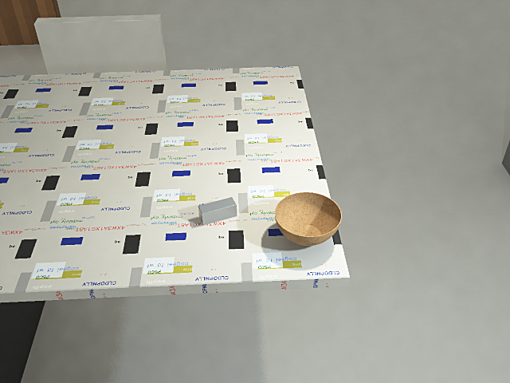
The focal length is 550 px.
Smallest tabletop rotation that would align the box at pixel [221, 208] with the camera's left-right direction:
22 degrees
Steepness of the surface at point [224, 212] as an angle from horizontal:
89 degrees
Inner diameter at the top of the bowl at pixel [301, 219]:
5.2 inches
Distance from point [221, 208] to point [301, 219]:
6.8 inches
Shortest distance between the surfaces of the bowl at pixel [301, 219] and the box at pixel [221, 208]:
3.7 inches
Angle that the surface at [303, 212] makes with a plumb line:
41 degrees
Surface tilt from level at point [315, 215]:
48 degrees
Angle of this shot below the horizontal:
40 degrees
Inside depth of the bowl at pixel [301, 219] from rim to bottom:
2.3 inches
